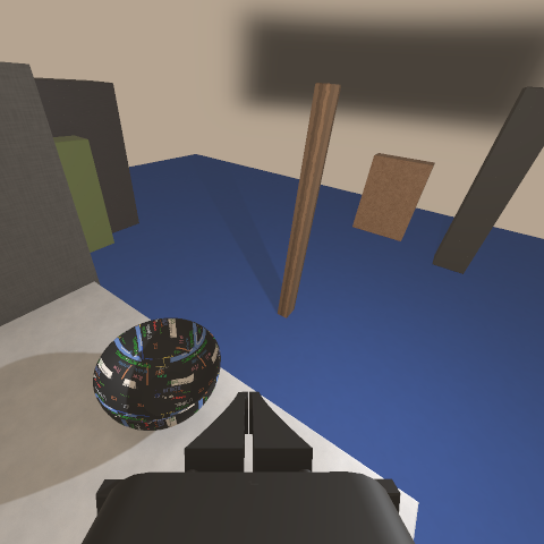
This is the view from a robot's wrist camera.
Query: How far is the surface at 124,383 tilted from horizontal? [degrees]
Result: Roughly 48°
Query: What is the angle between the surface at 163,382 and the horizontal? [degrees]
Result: Roughly 0°
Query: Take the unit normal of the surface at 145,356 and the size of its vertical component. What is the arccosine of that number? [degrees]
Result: Roughly 50°
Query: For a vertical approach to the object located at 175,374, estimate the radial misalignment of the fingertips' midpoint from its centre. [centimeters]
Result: Roughly 22 centimetres
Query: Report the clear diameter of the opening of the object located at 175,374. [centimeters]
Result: Roughly 18 centimetres
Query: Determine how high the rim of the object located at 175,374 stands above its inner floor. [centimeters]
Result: Roughly 8 centimetres
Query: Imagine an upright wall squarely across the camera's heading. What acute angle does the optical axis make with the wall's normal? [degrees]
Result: Roughly 34°
